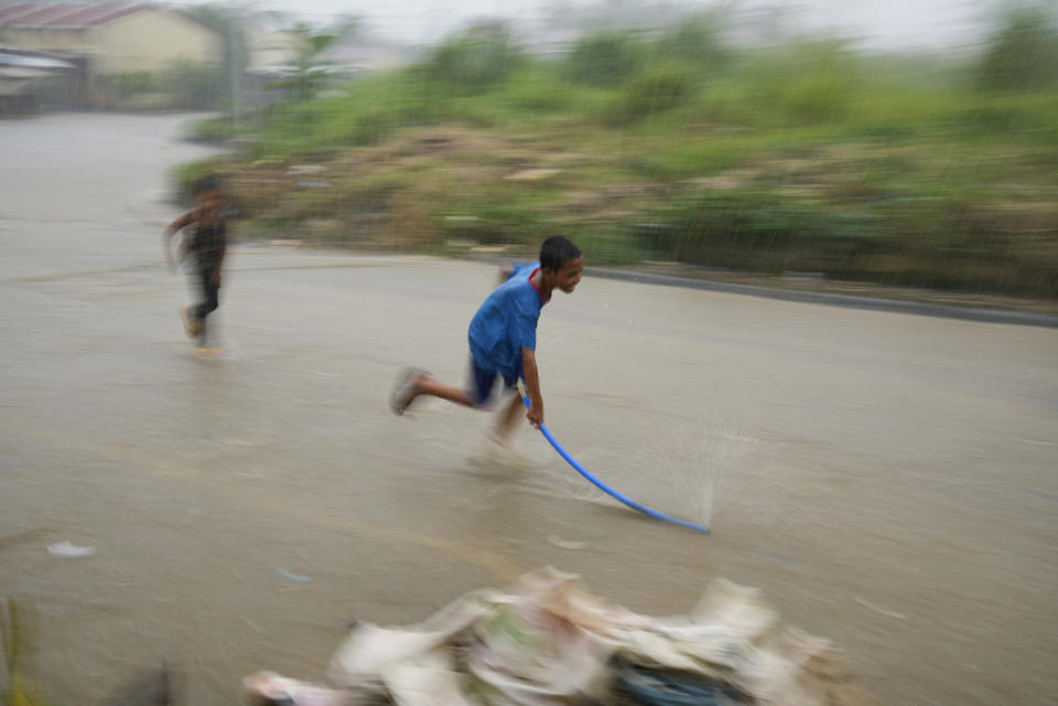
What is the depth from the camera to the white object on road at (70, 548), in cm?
328.7
